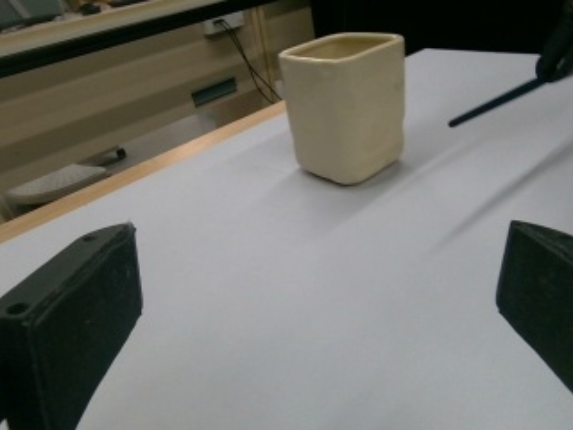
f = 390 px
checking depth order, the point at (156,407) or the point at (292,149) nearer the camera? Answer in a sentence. Of the two, the point at (156,407) and the point at (292,149), the one nearest the camera is the point at (156,407).
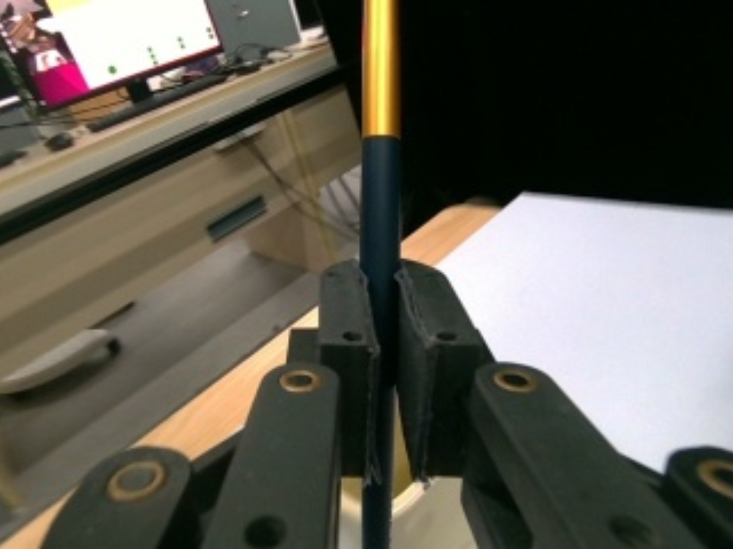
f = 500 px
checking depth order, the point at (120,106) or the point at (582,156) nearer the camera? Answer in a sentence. Of the two, the point at (120,106) and the point at (582,156), the one nearest the camera is the point at (582,156).
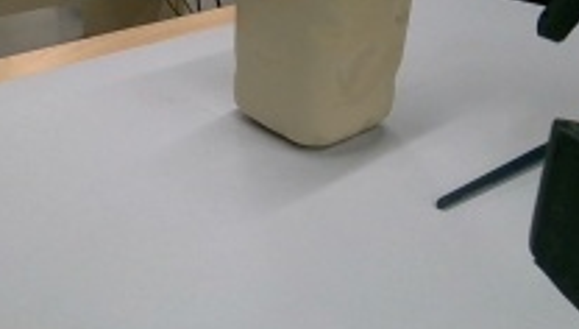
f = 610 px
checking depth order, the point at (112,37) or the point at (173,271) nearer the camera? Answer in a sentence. Of the two, the point at (112,37) and the point at (173,271), the one nearest the camera is the point at (173,271).
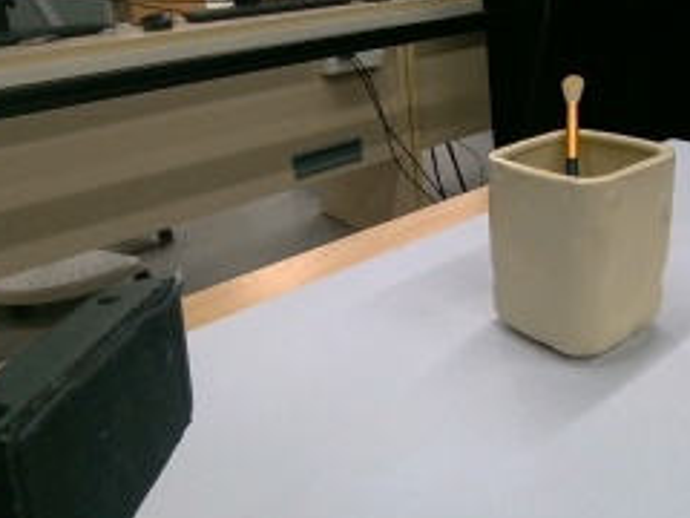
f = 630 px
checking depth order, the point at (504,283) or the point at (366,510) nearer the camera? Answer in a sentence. Of the two, the point at (504,283) and the point at (366,510), the one nearest the camera is the point at (366,510).
